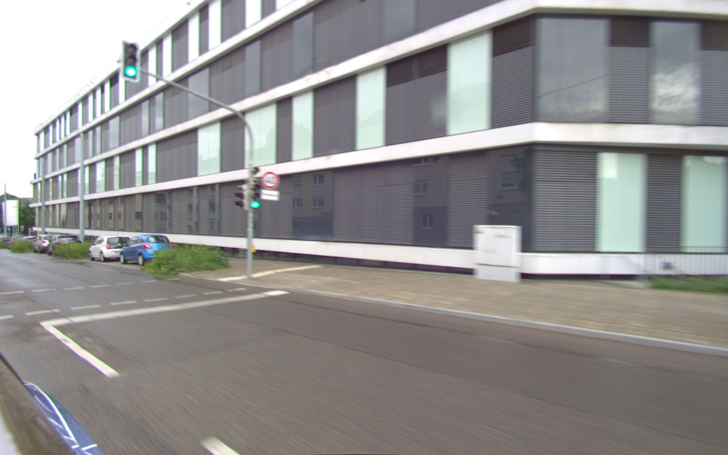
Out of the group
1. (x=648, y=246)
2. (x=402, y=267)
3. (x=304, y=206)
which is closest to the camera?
(x=648, y=246)

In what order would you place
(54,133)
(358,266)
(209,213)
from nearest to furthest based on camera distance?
1. (358,266)
2. (209,213)
3. (54,133)

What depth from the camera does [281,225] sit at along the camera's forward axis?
724 inches

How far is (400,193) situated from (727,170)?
9.74 metres

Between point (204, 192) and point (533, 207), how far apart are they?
19378 millimetres

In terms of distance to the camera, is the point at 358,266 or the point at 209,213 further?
the point at 209,213

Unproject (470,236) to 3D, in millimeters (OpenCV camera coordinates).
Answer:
(3566, 327, 12020)

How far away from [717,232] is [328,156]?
13.2 metres

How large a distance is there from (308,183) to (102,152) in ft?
102

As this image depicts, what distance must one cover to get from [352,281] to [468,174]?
4934mm

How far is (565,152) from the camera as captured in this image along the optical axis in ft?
35.6

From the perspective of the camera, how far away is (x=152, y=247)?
18483mm

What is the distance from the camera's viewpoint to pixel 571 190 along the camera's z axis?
10.8 m

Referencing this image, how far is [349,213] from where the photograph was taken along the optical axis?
50.7 feet

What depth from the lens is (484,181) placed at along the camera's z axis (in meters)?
11.7

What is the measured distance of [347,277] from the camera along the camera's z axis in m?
12.3

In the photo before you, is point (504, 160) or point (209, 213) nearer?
point (504, 160)

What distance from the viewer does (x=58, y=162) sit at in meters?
48.8

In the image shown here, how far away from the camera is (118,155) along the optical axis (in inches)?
1299

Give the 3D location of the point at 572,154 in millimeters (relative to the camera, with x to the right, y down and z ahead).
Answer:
(6137, -1986, 10854)

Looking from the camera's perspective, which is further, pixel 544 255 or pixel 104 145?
pixel 104 145

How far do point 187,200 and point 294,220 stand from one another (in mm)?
11340

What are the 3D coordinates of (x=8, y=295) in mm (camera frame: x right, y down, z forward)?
(-9141, 1760, 9871)
